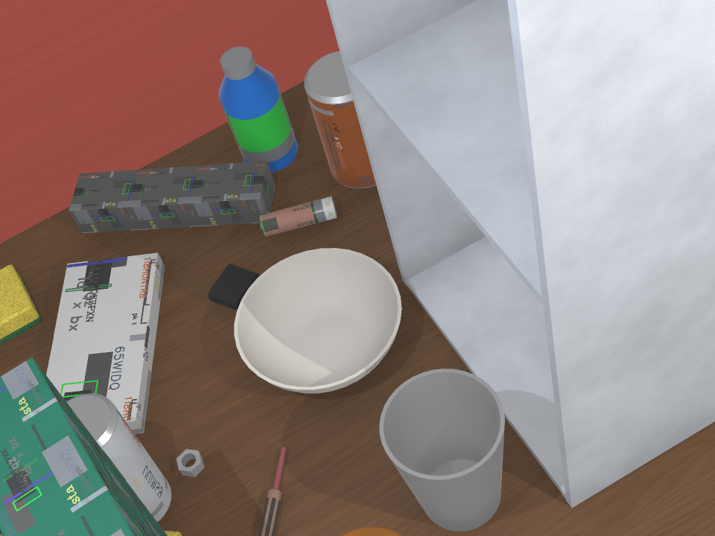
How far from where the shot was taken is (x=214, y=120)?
1.47m

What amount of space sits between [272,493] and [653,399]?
306 mm

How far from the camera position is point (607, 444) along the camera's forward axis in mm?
843

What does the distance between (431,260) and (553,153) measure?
1.489 ft

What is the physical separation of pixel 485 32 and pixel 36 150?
712 mm

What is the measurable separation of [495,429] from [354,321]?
211 mm

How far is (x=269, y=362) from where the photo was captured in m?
1.00

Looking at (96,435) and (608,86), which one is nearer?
(608,86)

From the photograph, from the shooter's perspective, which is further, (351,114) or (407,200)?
(351,114)

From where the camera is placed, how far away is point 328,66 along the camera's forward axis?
105.1 centimetres

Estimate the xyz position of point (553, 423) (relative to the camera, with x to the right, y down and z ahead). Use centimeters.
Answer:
(15.3, 12.2, 92.5)

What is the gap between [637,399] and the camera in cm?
81.7

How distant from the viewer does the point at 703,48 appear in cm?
58.6

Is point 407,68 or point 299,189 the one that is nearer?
point 407,68

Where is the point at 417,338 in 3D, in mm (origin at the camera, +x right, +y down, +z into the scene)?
(51, 60, 1007)

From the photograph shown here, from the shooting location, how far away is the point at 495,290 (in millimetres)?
1011

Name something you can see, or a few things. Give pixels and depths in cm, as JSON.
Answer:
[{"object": "box", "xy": [109, 332], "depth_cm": 104.6}, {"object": "nut", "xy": [188, 457], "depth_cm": 97.3}]

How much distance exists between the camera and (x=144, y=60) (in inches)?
53.60
